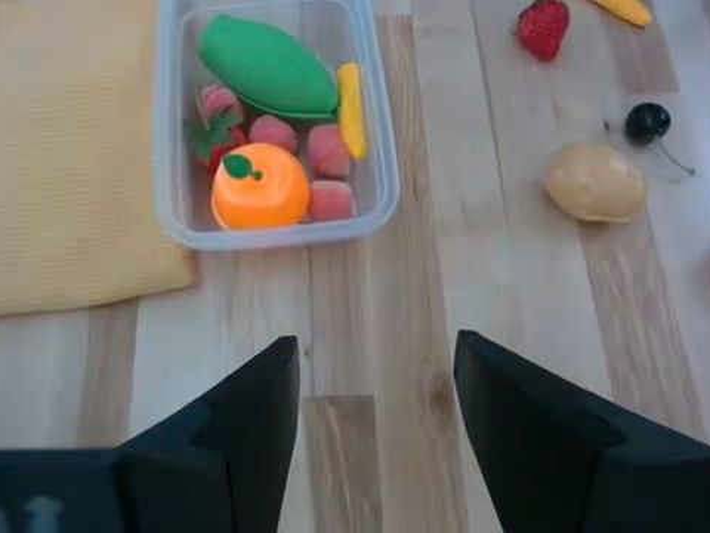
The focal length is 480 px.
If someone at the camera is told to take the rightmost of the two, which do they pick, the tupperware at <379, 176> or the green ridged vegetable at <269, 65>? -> the tupperware
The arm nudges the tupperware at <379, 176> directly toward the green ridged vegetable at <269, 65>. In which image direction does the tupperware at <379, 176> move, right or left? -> left
